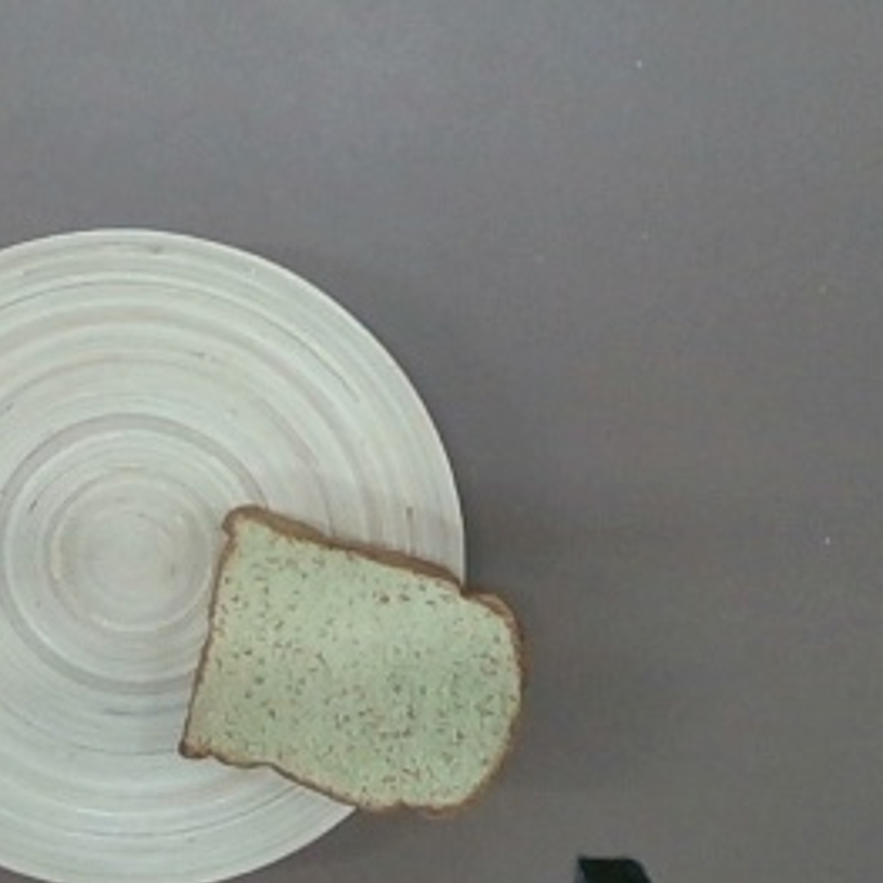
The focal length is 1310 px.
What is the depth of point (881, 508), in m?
0.595
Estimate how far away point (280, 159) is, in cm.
58.1
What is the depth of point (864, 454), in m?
0.592
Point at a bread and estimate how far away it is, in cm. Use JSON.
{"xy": [357, 676], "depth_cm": 56.0}
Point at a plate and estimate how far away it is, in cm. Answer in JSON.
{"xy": [31, 451], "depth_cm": 58.7}
